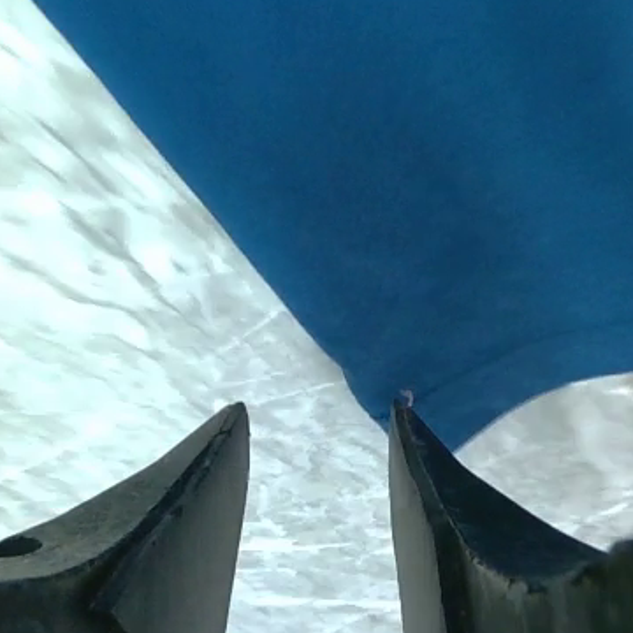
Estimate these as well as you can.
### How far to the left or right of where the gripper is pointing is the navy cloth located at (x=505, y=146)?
right: 4.2 centimetres

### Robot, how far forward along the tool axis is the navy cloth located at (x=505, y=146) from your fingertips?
about 5.2 centimetres

